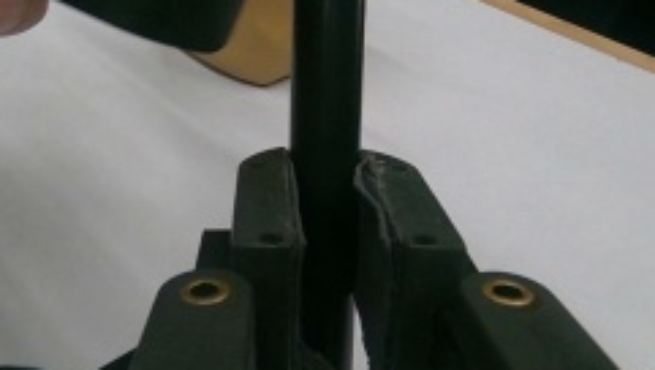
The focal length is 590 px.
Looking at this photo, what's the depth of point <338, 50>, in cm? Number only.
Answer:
8.1
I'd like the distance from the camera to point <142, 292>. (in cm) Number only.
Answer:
16.6
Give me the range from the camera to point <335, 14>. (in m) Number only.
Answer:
0.081
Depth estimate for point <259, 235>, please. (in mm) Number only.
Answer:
71
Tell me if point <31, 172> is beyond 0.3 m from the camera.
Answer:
No
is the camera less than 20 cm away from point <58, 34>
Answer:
No
